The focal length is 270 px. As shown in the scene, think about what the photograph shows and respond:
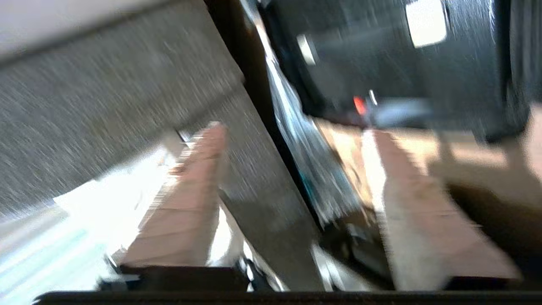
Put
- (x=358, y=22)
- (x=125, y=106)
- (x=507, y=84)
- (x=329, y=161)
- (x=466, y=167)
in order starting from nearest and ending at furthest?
(x=507, y=84) → (x=358, y=22) → (x=466, y=167) → (x=125, y=106) → (x=329, y=161)

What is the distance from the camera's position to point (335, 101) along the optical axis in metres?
0.380

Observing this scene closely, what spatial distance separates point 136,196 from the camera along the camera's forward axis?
0.662 m

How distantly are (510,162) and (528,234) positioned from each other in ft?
0.423

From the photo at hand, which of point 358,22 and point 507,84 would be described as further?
point 358,22

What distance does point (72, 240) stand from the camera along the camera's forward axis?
2.202ft

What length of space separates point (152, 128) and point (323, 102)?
0.416 m

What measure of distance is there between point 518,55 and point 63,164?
0.704 meters

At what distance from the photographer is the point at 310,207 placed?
34.23 inches

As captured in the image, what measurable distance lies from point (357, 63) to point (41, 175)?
24.38 inches

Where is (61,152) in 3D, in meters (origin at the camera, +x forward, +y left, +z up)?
(0.549, 0.426, 0.003)

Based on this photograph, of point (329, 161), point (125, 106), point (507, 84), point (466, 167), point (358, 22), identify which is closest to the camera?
point (507, 84)

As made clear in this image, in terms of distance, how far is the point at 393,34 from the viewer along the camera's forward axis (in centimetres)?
24.9

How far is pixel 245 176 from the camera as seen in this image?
30.67 inches

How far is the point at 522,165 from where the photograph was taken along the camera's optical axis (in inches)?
14.66

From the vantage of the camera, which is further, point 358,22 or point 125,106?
point 125,106

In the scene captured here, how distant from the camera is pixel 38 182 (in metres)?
0.541

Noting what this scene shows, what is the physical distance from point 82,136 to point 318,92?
1.616 ft

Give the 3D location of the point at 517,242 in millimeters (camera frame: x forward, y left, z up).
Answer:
(440, -399, -143)

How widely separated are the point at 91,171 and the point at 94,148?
5.1cm

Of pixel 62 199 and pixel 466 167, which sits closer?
pixel 466 167

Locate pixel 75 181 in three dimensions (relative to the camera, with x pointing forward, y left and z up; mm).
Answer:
(569, 412, -59)

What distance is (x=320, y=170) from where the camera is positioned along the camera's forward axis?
30.21 inches
